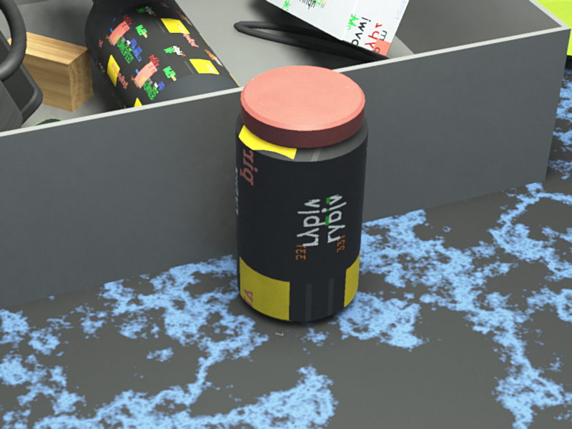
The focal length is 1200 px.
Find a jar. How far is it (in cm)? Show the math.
Pixel: (299, 191)
Edges: (301, 66), (301, 321)
Size in the image = 321 - 66 = 255 px
True size ≈ 15.1 cm
Distance from the camera = focal length * true size / size in the image = 1200 * 15.1 / 255 = 71.1 cm
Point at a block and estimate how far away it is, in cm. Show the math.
Pixel: (59, 71)
Edges: (49, 105), (65, 42)
Size in the image = sqrt((65 - 49)^2 + (105 - 42)^2) = 65 px
True size ≈ 4.9 cm
Distance from the camera = focal length * true size / size in the image = 1200 * 4.9 / 65 = 90.5 cm
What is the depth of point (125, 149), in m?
0.700
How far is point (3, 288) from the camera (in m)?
0.722
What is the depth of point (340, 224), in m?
0.684
